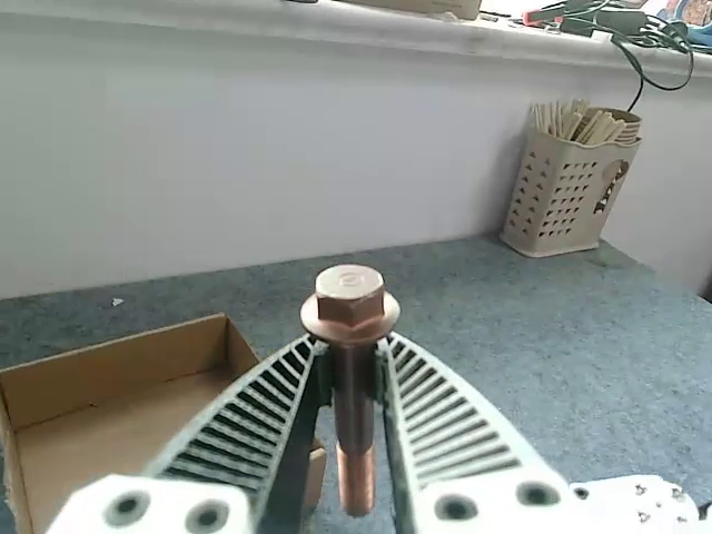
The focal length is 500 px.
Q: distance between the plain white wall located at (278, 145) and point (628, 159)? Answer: About 45.2 centimeters
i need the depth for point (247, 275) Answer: About 53.9 centimeters
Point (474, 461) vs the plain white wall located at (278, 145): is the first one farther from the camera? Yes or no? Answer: No
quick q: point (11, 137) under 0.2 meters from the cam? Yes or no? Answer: No
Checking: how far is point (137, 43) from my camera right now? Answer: About 40.3 centimeters
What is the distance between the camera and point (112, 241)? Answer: About 47.3 centimeters
